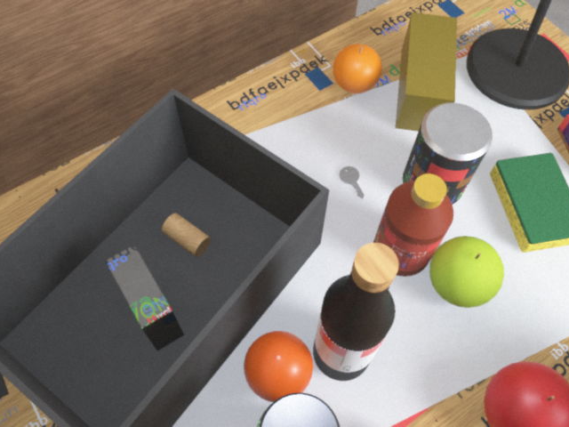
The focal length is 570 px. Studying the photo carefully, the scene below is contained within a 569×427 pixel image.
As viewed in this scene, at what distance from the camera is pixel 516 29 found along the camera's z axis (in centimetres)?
78.7

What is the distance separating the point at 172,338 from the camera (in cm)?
58.2

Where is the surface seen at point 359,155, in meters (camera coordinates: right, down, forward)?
(0.093, -0.072, 0.707)

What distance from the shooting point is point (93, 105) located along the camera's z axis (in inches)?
39.55

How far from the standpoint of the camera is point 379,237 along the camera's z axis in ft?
1.996

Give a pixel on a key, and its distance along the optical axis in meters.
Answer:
[351,179], 0.687 meters

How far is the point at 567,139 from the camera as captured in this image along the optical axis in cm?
71.1

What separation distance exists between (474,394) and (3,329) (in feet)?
1.570

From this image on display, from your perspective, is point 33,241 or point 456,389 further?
point 456,389

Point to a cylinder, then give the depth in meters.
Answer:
[186, 235], 0.620 meters

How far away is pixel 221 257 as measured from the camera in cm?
63.6

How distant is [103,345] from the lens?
0.588 m

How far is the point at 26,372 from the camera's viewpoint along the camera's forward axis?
21.47 inches

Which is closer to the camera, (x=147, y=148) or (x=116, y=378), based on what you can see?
(x=116, y=378)

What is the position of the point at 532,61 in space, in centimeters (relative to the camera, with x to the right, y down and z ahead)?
(33.0, -20.2, 76.0)

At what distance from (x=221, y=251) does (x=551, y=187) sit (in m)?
0.384

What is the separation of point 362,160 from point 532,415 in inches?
13.38

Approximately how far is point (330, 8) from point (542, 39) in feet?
1.697
